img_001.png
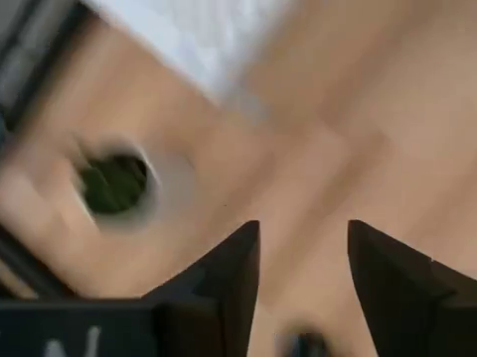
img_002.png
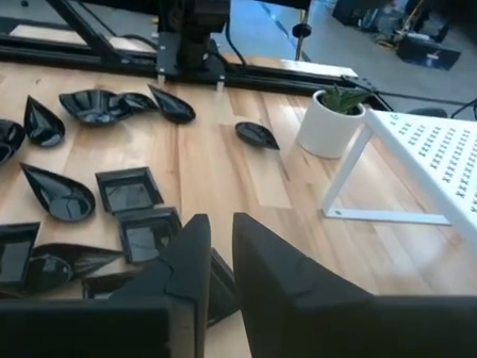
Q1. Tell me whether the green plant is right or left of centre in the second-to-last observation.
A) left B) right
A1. A)

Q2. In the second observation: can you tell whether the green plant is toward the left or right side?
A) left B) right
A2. B)

